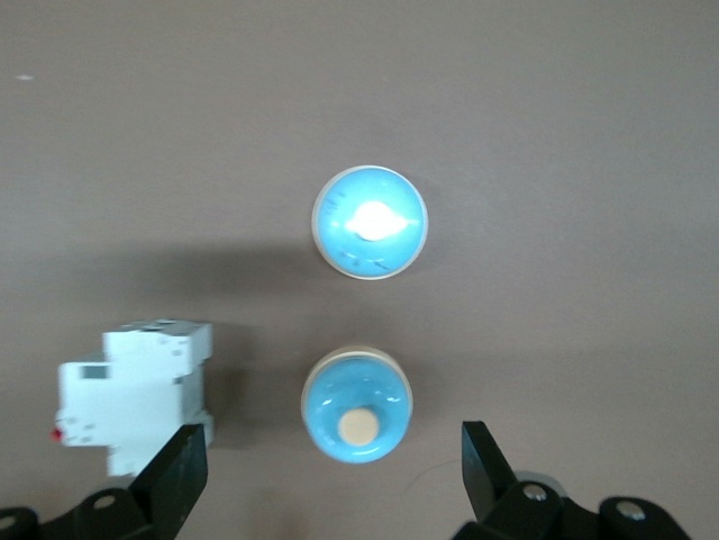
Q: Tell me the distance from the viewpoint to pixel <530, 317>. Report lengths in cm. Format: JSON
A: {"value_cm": 26.2}
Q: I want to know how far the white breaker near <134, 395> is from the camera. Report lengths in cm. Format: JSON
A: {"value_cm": 22.8}
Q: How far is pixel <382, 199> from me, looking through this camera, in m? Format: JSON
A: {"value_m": 0.217}
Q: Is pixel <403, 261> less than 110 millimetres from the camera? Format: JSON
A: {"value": false}
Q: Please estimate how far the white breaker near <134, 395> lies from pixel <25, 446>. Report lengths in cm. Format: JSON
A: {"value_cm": 9.8}
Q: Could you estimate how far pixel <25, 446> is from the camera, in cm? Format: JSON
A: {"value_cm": 26.1}
